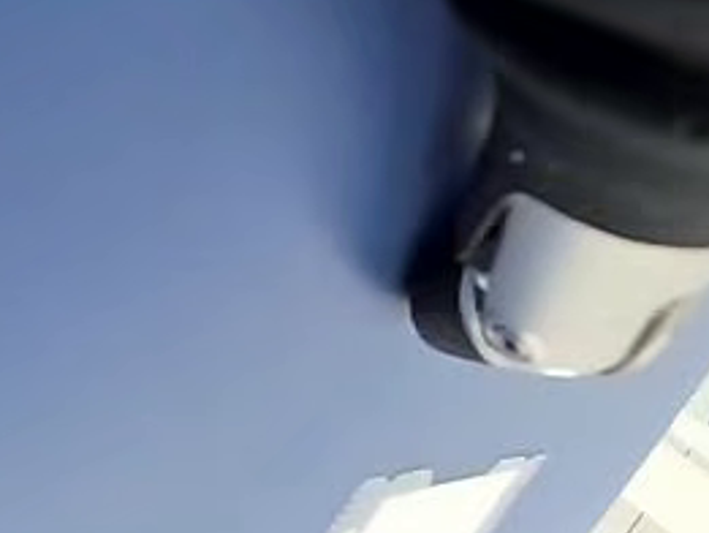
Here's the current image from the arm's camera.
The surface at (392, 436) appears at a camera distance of 11.7 centimetres.
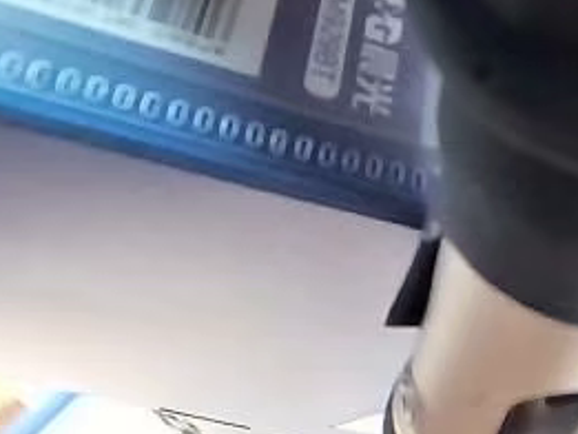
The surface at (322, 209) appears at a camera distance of 8.3 centimetres.
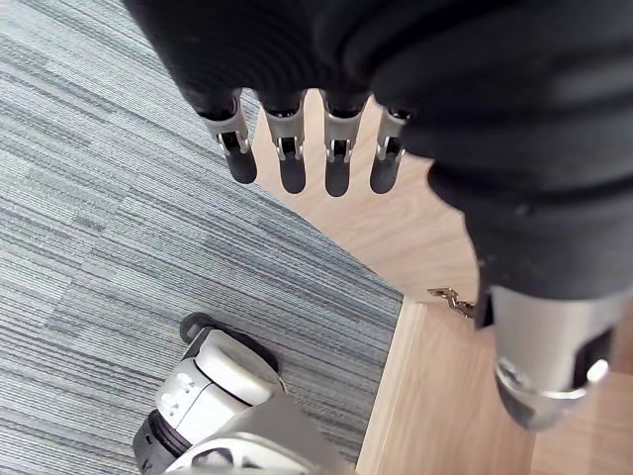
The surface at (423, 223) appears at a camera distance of 37.2 centimetres.
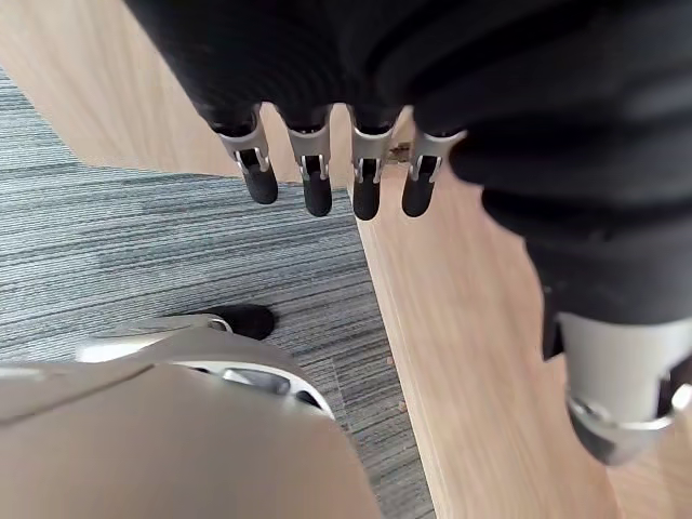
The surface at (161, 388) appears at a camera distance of 11.5 centimetres.
